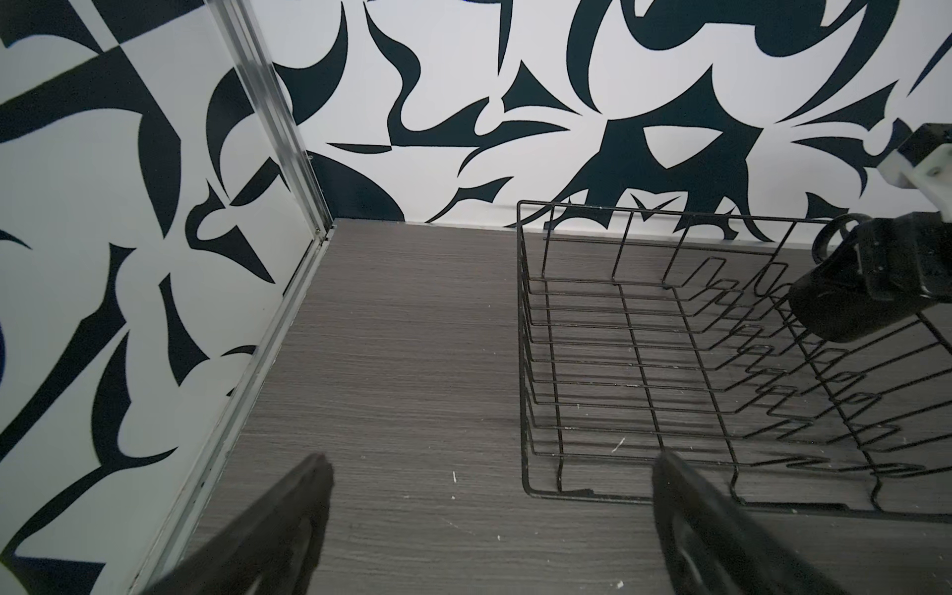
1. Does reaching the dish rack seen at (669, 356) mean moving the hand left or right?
Right, no doubt.
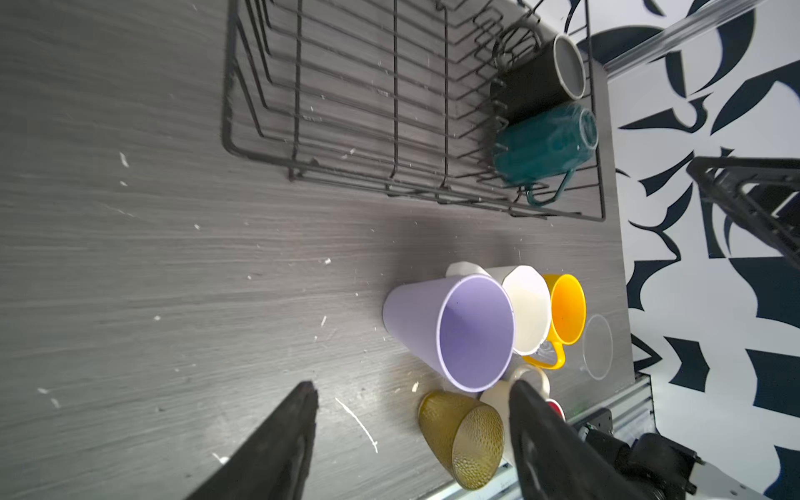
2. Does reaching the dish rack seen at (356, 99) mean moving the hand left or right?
Left, no doubt.
